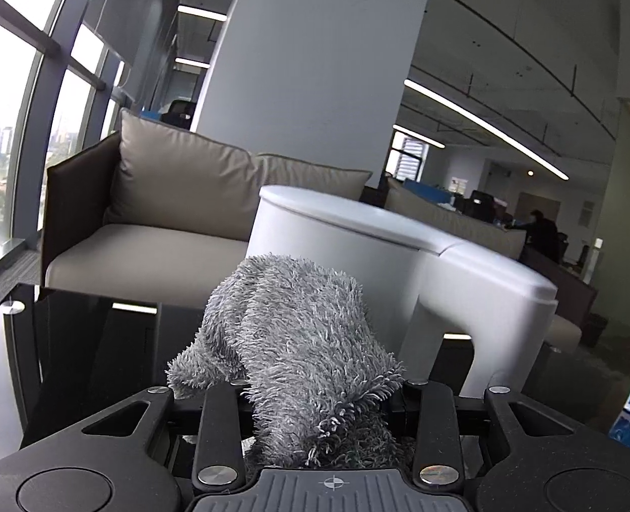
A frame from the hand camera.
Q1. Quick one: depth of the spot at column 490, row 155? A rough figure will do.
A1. 579 centimeters or so.

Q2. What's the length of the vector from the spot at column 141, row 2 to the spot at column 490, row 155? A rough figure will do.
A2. Roughly 558 centimeters in a straight line.

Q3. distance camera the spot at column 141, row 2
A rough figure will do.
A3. About 274 centimeters.

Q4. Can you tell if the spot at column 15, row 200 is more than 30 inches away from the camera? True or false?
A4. true

